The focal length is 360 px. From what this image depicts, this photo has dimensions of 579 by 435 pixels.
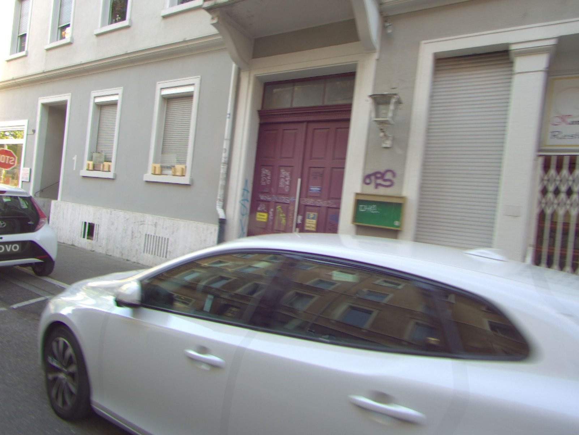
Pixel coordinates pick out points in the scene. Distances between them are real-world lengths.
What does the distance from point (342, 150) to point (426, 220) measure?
5.89 ft

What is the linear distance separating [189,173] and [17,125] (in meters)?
8.11

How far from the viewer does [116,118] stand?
878 cm

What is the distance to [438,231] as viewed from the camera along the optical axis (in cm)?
490

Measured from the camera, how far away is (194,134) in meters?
7.36

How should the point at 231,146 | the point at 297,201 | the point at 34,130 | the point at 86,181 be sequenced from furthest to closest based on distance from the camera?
the point at 34,130, the point at 86,181, the point at 231,146, the point at 297,201

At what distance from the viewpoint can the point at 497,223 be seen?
14.8 ft

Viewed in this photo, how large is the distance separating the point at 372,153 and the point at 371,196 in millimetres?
616

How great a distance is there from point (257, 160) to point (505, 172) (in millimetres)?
4122

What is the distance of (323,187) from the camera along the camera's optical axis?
6.08 meters

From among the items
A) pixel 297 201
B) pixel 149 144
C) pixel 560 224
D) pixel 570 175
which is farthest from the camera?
pixel 149 144

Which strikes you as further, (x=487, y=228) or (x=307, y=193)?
(x=307, y=193)

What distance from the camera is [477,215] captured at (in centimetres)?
467

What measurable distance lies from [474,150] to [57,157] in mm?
11819

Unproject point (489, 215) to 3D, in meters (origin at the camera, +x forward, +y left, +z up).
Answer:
(4.59, -2.59, 0.02)

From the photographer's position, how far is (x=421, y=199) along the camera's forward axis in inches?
199

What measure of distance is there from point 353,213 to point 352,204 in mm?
179

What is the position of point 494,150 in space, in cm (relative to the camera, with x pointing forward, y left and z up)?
(460, -266, 84)

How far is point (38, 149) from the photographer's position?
1098 cm

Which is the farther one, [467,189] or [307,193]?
[307,193]

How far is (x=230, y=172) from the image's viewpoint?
6.73 m

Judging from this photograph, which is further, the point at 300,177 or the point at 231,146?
the point at 231,146

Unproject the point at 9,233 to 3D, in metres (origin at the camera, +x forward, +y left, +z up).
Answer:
(5.41, 4.17, -0.24)
